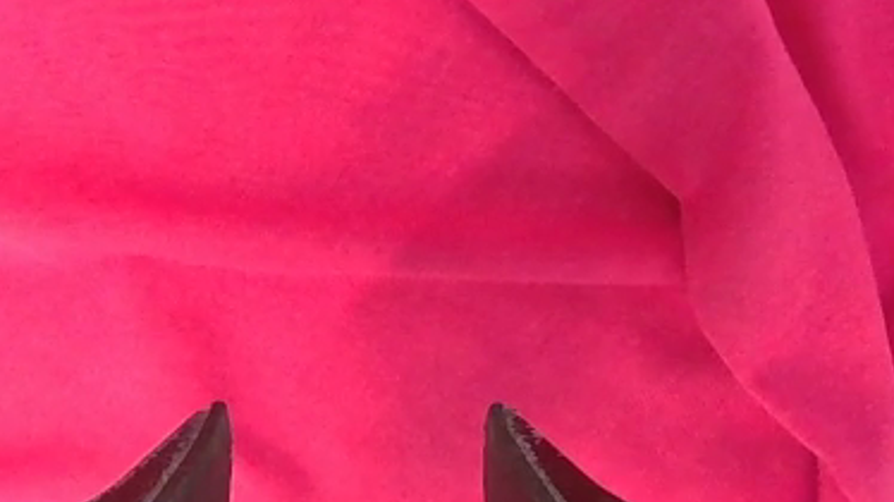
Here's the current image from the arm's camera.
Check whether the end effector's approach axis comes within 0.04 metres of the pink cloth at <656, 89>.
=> no
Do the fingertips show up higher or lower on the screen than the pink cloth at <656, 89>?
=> lower
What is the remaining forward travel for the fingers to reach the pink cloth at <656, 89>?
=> 0.057 metres
